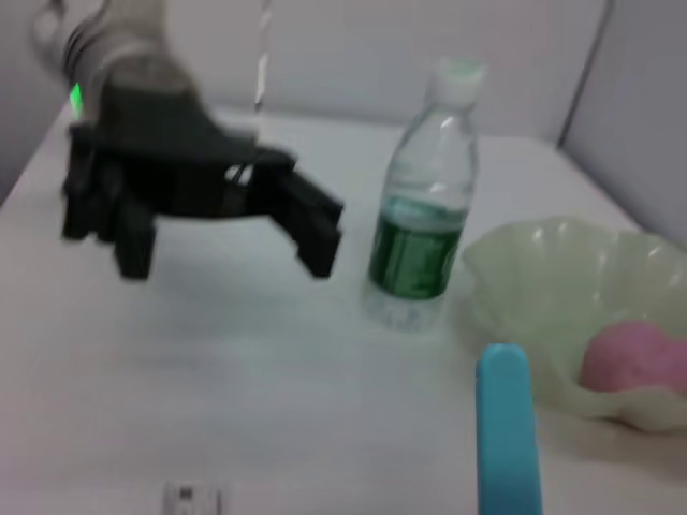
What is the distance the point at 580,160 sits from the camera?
817mm

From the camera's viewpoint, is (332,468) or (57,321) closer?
(332,468)

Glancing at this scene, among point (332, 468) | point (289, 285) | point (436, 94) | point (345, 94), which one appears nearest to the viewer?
point (332, 468)

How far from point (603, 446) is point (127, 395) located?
28.1 cm

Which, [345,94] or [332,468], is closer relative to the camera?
[332,468]

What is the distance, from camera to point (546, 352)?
372 millimetres

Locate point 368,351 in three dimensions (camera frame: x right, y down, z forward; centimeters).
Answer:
(1.2, 6.2, 43.6)

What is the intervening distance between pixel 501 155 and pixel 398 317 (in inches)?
16.03

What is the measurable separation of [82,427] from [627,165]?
2.004 feet

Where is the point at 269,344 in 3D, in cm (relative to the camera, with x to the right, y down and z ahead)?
(-5.3, 5.6, 42.7)

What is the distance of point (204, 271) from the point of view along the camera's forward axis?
48.7cm

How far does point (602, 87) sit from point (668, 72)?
11.9cm

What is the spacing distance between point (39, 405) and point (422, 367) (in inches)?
9.01

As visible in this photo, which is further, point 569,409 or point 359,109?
point 359,109

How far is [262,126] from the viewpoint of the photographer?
0.76m

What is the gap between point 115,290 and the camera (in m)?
0.45

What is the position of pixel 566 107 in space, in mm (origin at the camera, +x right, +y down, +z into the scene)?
(277, -195, 843)

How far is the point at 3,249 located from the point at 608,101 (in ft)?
2.12

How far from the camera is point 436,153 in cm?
40.4

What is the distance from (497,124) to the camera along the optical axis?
849mm

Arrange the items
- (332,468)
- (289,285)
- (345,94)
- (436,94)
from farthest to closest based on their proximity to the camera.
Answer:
(345,94) > (289,285) > (436,94) > (332,468)

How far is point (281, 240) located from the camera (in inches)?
21.35

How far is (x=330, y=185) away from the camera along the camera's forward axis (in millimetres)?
651
